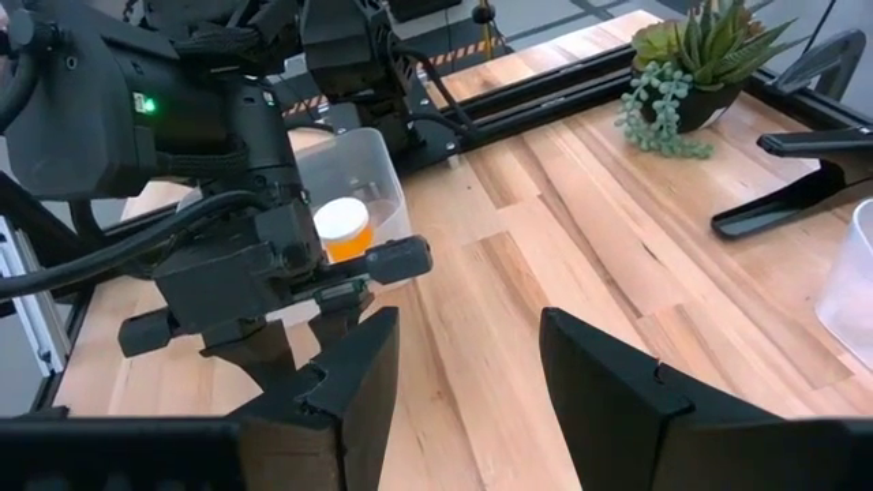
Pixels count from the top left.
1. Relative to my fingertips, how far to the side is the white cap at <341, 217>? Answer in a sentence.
With respect to the gripper tips, the lateral displacement of the white cap at <341, 217> is 84 mm to the left.
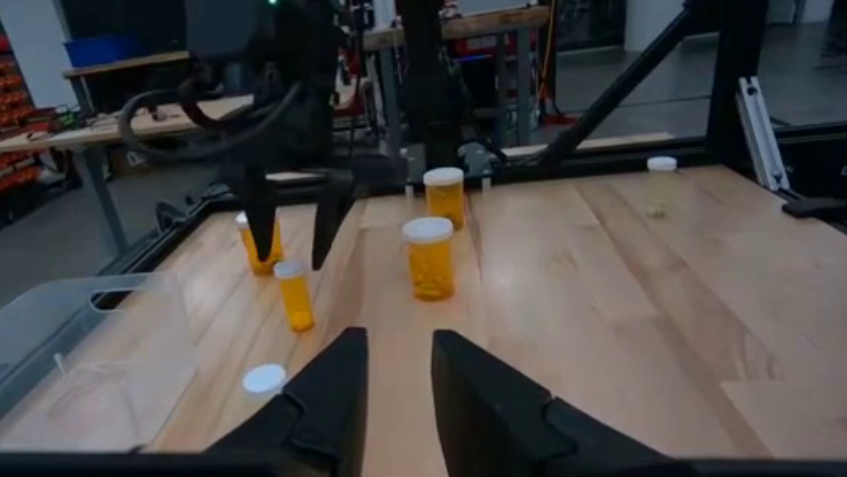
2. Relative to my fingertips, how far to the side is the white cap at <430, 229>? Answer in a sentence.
With respect to the gripper tips, the lateral displacement of the white cap at <430, 229> is 50 mm to the right.
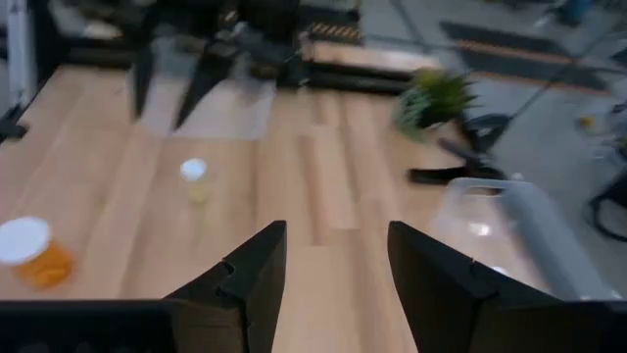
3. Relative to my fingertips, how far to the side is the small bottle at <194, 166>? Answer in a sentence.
With respect to the gripper tips, the lateral displacement of the small bottle at <194, 166> is 147 mm to the left.
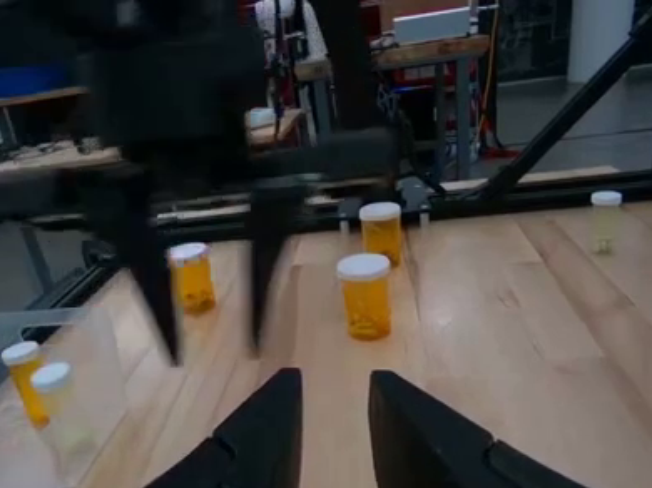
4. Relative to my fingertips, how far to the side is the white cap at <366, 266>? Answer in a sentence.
With respect to the gripper tips, the lateral displacement of the white cap at <366, 266> is 50 mm to the right.
